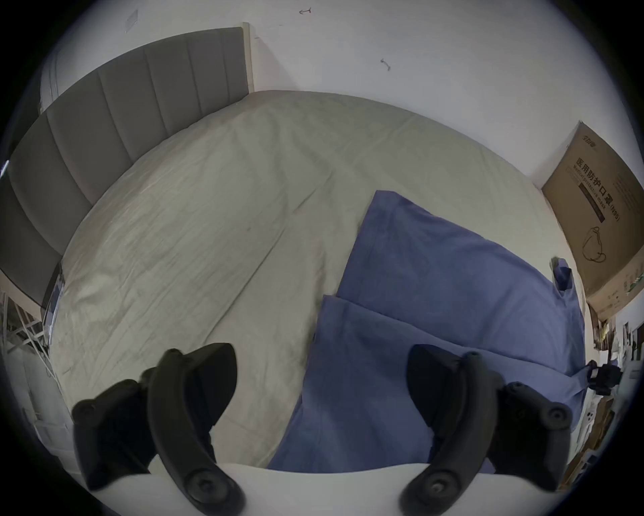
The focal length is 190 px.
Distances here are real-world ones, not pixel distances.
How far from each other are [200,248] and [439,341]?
26.1 cm

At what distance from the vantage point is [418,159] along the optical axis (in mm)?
310

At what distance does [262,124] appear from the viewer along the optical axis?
0.358 m

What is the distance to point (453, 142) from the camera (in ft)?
1.376

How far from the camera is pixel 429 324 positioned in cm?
15.2

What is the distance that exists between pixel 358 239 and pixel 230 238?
5.42 inches

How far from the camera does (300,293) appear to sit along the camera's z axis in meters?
0.166

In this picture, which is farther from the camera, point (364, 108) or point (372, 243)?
point (364, 108)

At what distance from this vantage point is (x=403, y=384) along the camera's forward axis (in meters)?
0.126

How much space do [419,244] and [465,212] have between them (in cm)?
14.0

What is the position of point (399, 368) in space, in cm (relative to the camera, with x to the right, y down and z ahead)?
(6.4, 9.0, 13.3)

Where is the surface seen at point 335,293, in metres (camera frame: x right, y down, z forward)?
(0.011, 0.030, 0.167)

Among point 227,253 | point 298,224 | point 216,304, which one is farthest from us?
point 298,224

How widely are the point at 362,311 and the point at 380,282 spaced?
35 mm

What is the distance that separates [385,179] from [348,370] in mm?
252

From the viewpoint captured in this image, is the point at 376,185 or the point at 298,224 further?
the point at 376,185

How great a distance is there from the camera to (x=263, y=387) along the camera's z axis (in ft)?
0.405

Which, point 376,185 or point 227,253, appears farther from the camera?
point 376,185

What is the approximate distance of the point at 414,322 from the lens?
0.153 metres

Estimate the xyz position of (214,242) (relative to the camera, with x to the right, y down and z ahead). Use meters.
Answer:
(-0.120, -0.019, 0.189)

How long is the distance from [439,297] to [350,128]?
385 millimetres

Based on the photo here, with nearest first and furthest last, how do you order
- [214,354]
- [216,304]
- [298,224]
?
[214,354] < [216,304] < [298,224]

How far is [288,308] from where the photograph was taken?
15.8 centimetres
